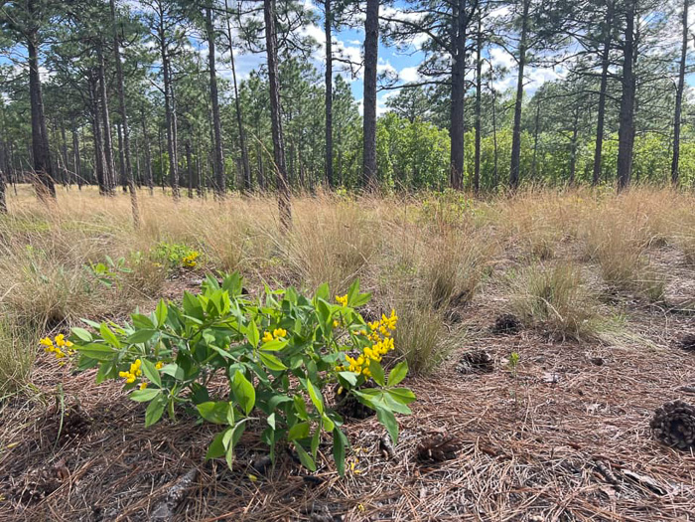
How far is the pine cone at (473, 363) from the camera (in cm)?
178.8
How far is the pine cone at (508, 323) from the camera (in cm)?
220.9
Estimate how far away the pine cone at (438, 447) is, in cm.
118.7
